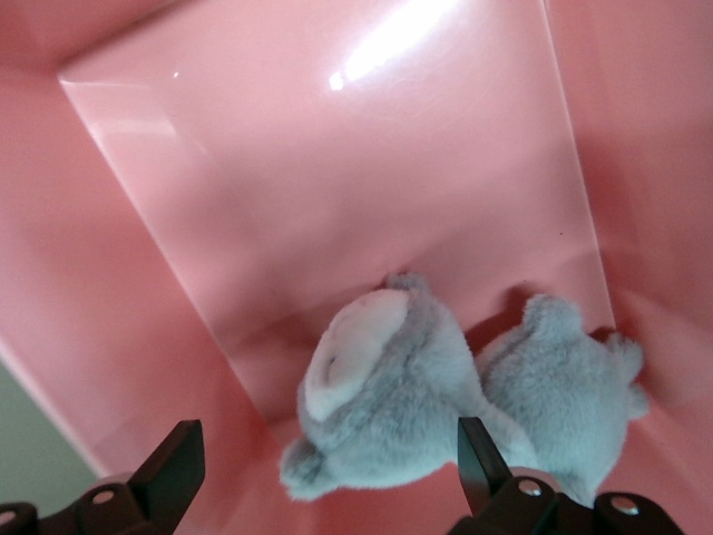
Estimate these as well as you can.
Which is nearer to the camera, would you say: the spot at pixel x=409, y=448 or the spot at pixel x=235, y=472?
the spot at pixel x=409, y=448
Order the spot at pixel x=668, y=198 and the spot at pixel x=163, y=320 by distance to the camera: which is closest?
the spot at pixel x=668, y=198
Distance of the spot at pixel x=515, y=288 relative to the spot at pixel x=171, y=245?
roughly 19.0 cm
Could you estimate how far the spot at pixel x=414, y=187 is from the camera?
roughly 21.7 cm
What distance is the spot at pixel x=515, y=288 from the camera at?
roughly 23.6 cm
